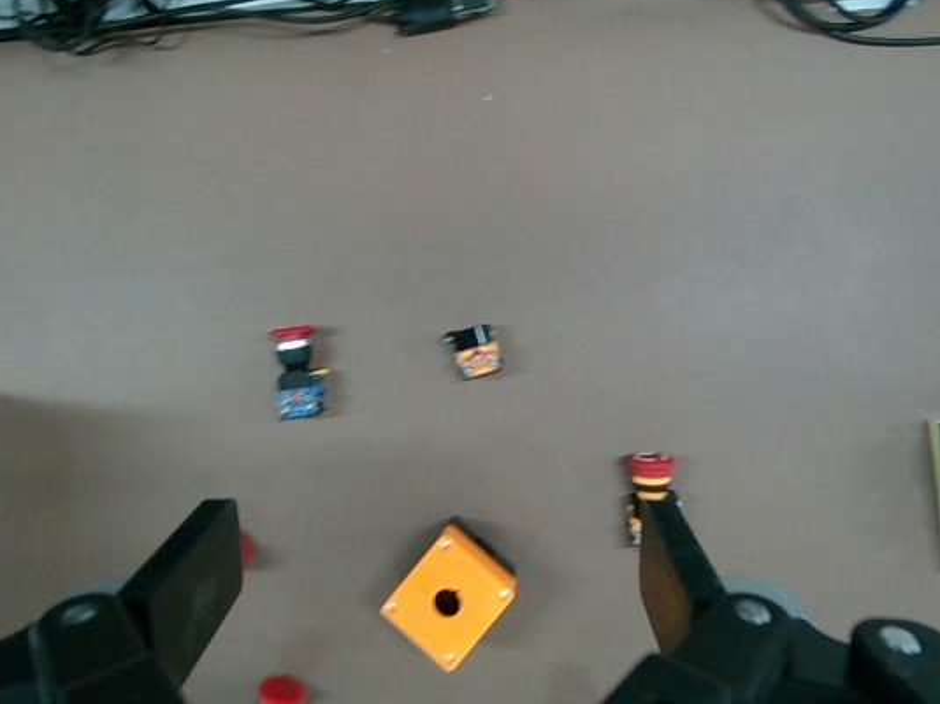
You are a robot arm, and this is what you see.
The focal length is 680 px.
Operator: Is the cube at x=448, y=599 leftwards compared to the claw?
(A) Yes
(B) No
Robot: (A) Yes
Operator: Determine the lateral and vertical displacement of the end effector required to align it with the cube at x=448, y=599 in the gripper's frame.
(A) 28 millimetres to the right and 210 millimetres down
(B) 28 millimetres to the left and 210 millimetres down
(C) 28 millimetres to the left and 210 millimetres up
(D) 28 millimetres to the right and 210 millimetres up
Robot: (B) 28 millimetres to the left and 210 millimetres down
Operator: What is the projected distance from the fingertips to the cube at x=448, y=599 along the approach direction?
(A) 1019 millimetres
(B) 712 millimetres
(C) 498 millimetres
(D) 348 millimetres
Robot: (D) 348 millimetres
